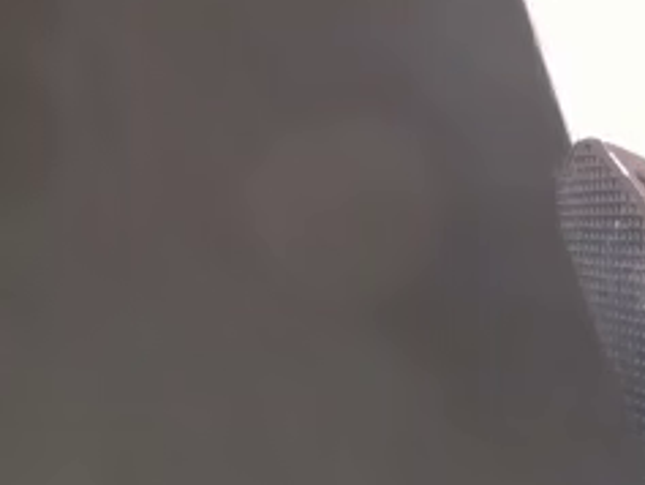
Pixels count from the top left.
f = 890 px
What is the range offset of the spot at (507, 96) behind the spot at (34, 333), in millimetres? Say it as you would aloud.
one hundred twenty-four millimetres

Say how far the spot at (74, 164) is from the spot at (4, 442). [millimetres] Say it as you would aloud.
one hundred thirty-seven millimetres

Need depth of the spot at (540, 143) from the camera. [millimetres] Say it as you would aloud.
four hundred ninety millimetres

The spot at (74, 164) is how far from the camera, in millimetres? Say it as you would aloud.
four hundred seventeen millimetres

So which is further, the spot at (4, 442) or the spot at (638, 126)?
the spot at (638, 126)

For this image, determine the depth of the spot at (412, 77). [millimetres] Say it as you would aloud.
four hundred ninety-one millimetres

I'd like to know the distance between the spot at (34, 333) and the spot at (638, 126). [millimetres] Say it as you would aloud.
three hundred forty-two millimetres

